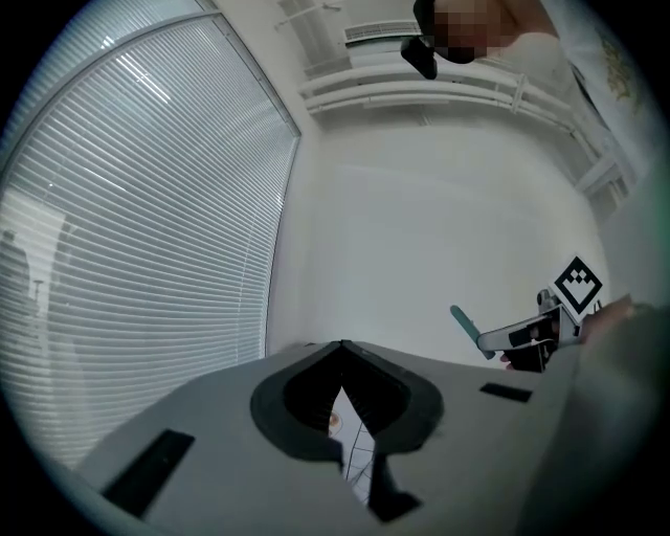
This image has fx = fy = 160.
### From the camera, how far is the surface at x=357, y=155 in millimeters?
~1159 mm

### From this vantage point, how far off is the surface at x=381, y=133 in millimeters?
~1152 mm

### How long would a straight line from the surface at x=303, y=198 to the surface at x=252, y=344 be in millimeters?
~969 mm

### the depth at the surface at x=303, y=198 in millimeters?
~1065 mm

